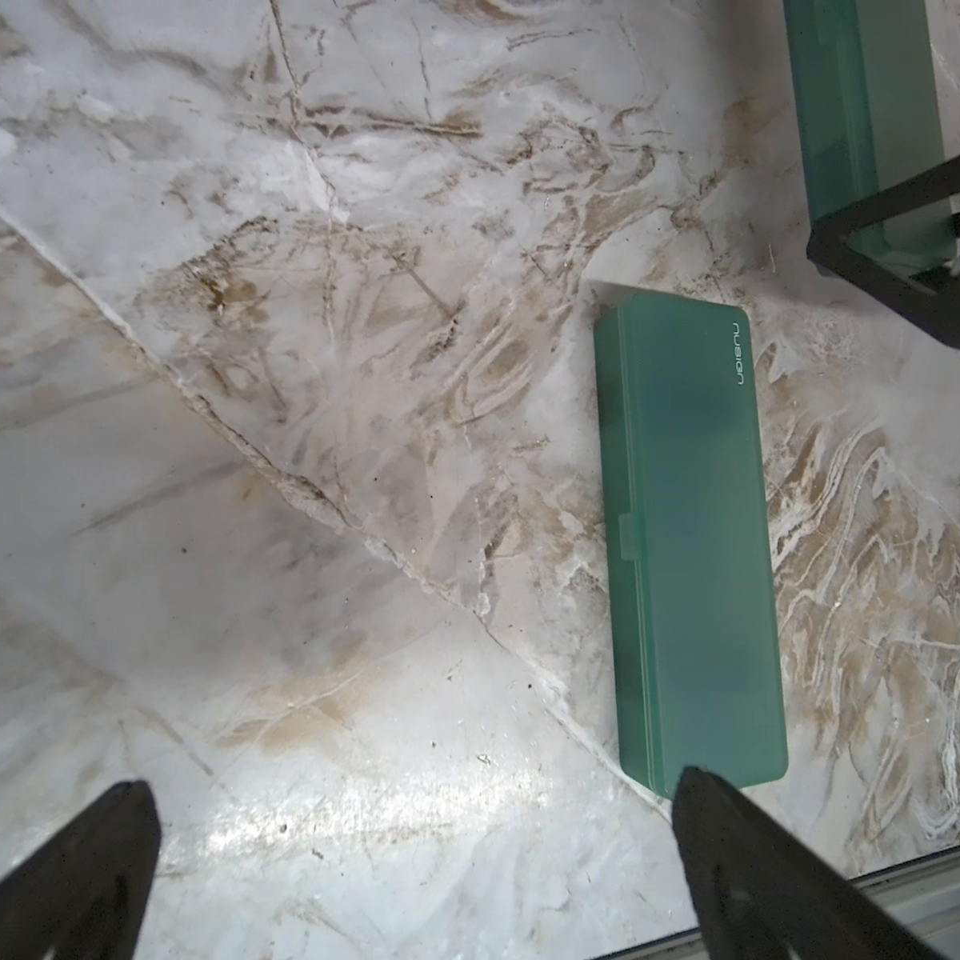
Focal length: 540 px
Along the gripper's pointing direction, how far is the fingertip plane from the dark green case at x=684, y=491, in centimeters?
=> 13.7 centimeters
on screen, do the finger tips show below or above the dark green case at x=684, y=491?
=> below
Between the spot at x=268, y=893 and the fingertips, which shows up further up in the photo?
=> the fingertips
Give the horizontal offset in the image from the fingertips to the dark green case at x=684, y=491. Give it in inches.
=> right by 4.4 inches
